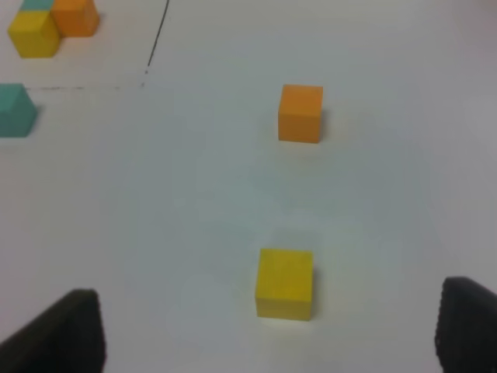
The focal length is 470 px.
Out of the yellow cube at (285,284) and the teal cube at (15,111), which is closer in? Answer: the yellow cube
Wider than 9 cm? I mean the orange cube at (300,114). Answer: no
Depth reading at the orange cube at (300,114)? Answer: 41.1 cm
